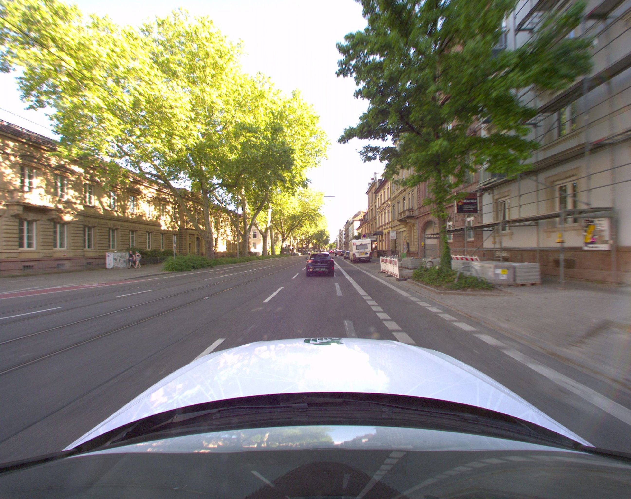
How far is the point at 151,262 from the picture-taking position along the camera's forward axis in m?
31.3

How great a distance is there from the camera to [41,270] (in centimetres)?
1906

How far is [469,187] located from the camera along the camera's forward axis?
50.5 ft

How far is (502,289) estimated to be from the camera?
771 cm

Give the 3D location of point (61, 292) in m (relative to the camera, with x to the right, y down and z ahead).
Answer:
(-10.61, 1.82, 9.71)

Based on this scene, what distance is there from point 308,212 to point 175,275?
41525mm

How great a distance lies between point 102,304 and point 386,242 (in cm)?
3646

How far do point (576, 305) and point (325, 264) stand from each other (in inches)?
384

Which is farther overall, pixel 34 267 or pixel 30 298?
pixel 34 267

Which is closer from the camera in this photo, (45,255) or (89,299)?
(89,299)

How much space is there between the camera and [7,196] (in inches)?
677

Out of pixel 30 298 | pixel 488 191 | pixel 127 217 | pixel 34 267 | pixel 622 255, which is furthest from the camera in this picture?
pixel 127 217

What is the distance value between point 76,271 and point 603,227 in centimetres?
3073

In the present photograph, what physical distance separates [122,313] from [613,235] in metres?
14.7

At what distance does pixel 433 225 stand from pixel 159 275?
2424 cm

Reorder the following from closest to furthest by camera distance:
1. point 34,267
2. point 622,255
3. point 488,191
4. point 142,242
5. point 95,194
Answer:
point 622,255 < point 488,191 < point 34,267 < point 95,194 < point 142,242

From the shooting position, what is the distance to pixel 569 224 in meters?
9.22

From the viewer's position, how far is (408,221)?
24446 mm

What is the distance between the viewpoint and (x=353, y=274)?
15215 millimetres

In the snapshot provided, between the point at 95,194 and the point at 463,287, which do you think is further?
the point at 95,194

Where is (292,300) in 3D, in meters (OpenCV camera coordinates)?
(-0.86, 1.60, 7.29)

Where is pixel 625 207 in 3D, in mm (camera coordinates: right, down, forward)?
(9381, -1239, 7244)

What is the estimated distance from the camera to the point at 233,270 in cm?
1960
